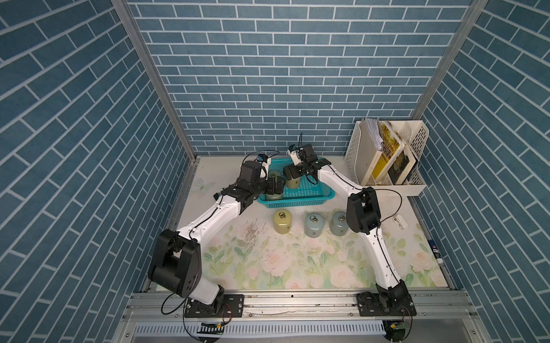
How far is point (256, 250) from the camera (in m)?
0.889
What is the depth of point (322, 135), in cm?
116.2
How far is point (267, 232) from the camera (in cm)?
94.2
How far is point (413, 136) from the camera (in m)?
1.093
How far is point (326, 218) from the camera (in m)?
0.981
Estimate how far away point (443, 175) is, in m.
0.891
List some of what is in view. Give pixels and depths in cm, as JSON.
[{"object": "white binder with papers", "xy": [370, 137], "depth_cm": 88.7}, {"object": "dark cover book", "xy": [398, 171], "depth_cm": 102.3}, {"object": "yellow cover book", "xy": [393, 144], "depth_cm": 94.2}]
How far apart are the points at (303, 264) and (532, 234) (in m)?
0.691
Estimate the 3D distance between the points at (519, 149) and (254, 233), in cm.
93.4
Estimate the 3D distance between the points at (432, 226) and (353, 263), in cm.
43.0
